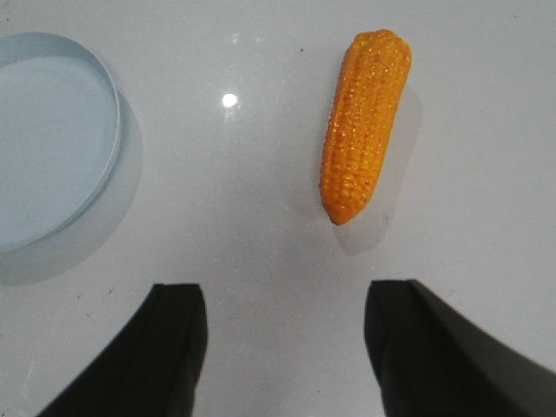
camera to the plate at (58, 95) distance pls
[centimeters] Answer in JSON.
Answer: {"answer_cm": 35.6}
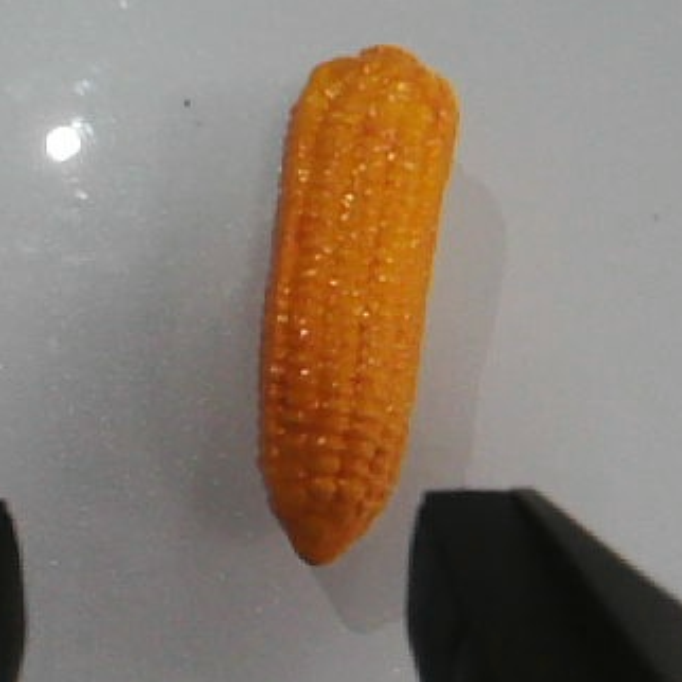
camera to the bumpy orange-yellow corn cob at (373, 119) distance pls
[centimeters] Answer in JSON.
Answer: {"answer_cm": 27.3}
